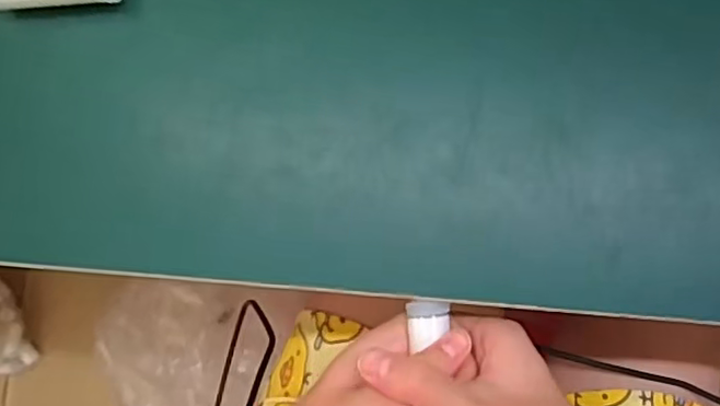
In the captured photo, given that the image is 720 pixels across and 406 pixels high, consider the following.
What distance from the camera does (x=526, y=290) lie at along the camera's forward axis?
29.5cm

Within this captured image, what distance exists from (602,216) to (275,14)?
17.6 cm

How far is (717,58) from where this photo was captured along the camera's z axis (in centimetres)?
28.3

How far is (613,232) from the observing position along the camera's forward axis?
0.29 meters

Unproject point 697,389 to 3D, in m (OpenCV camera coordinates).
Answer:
(0.263, 0.146, 0.460)

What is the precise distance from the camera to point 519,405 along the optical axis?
0.28 metres

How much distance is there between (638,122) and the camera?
0.955ft

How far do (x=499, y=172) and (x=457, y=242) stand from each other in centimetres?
3.8

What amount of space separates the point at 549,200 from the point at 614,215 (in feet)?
0.10

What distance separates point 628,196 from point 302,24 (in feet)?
0.56

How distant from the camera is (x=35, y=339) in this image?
1.08 meters

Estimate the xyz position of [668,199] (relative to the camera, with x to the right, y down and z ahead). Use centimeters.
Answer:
(14.6, -0.2, 28.5)

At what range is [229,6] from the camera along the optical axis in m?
0.32

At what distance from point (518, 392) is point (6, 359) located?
963 mm

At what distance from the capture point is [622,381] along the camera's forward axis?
1.556 feet

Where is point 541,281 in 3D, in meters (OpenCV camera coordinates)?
(0.085, 0.037, 0.293)

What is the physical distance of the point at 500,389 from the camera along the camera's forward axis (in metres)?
0.29

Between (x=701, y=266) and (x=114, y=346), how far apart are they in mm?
812
